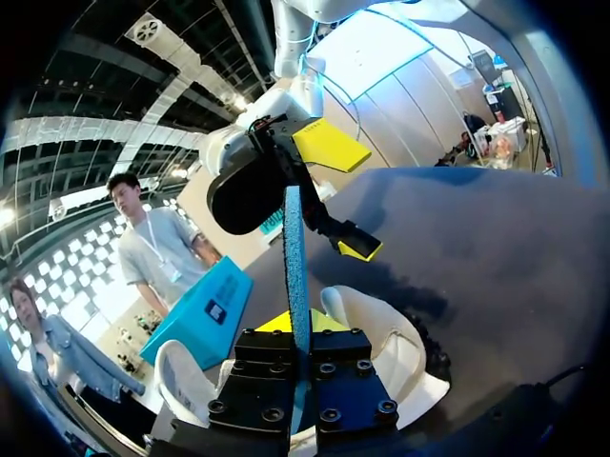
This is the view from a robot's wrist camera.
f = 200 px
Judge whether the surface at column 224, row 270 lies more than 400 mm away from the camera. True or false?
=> true
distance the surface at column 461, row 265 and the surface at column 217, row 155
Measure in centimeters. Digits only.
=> 33.7
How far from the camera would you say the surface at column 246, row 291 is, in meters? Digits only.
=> 0.613
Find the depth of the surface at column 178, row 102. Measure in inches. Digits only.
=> 143.5
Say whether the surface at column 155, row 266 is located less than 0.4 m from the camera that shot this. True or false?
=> false
